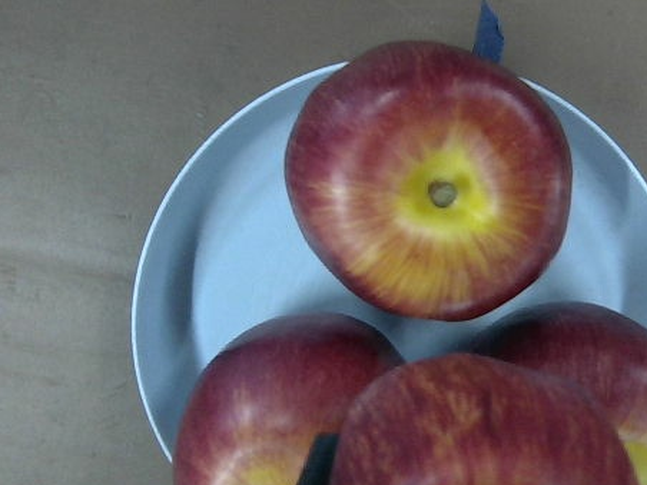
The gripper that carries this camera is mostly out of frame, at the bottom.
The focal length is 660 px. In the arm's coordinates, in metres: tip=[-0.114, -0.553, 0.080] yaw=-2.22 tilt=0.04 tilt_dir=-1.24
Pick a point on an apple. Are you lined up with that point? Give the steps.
Apple: pixel (487, 469)
Going straight down, the gripper lands at: (434, 372)
Error right in the image ≈ 0.002 m
Error up in the image ≈ 0.023 m (measured in the arm's xy plane; from this camera angle, the point appears below the landing spot)
Image right, in the arm's axes = (cos(yaw), sin(yaw)) = (cos(-2.22), sin(-2.22)) = (-0.605, -0.797)
Image up, in the arm's axes = (-sin(yaw), cos(yaw)) = (0.797, -0.605)
Move = error right × image right + error up × image up = 0.002 × (-0.605, -0.797) + 0.023 × (0.797, -0.605) = (0.017, -0.016) m
Goal = tip + move = (-0.114, -0.553) + (0.017, -0.016) = (-0.097, -0.569) m
Distance to move = √(0.017² + (-0.016)²) = 0.023 m
Lined up (within 0.02 m)? 0.023 ≥ 0.02, so no
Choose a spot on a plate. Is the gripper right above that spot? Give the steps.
Plate: pixel (229, 258)
Going straight down, the gripper lands at: (434, 372)
Error right in the image ≈ -0.069 m
Error up in the image ≈ 0.044 m
Image right, in the arm's axes = (cos(yaw), sin(yaw)) = (cos(-2.22), sin(-2.22)) = (-0.605, -0.797)
Image up, in the arm's axes = (-sin(yaw), cos(yaw)) = (0.797, -0.605)
Move = error right × image right + error up × image up = -0.069 × (-0.605, -0.797) + 0.044 × (0.797, -0.605) = (0.077, 0.028) m
Goal = tip + move = (-0.114, -0.553) + (0.077, 0.028) = (-0.037, -0.525) m
Distance to move = √(0.077² + 0.028²) = 0.082 m
Lined up (within 0.02 m)? 0.082 ≥ 0.02, so no
